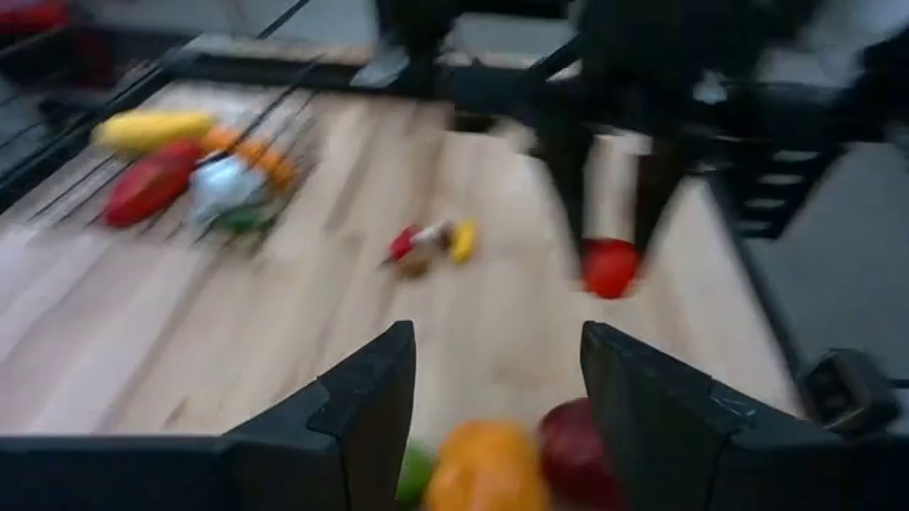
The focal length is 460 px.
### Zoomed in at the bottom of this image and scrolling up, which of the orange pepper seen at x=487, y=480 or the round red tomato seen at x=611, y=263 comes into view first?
the orange pepper

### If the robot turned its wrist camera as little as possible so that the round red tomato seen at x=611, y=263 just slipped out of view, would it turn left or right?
left

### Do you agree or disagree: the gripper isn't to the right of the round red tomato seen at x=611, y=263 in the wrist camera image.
agree

